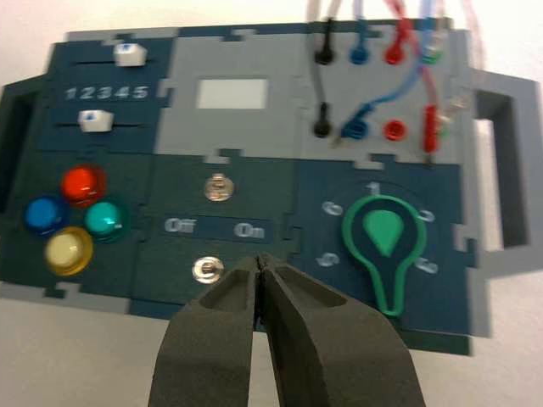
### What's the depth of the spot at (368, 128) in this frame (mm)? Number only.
241

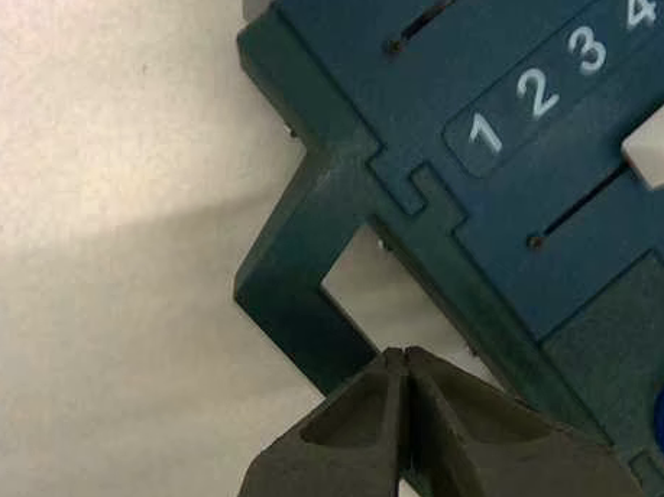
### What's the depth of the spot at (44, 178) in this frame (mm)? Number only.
213

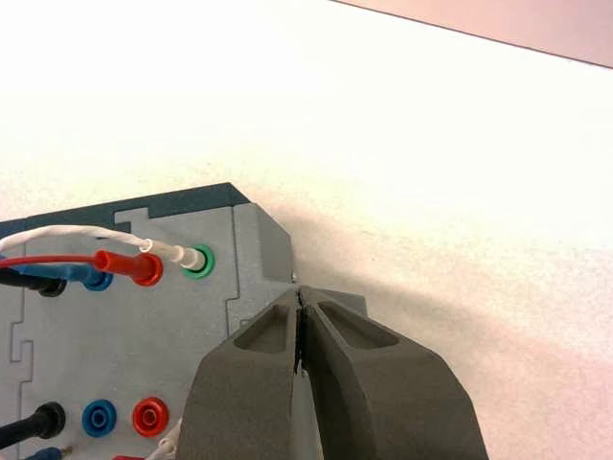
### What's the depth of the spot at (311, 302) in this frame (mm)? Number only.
122

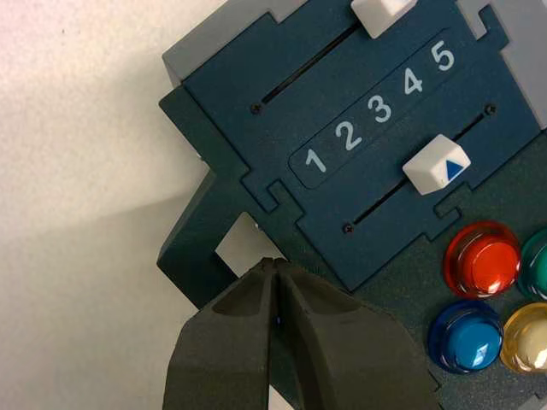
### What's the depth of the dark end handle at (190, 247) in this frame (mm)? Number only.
126

